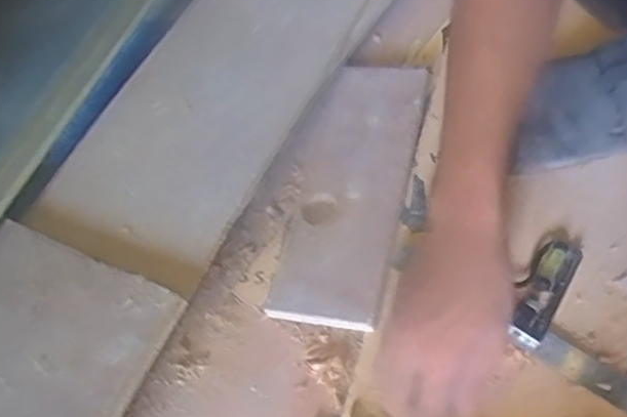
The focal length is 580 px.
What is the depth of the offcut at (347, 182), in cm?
54.0
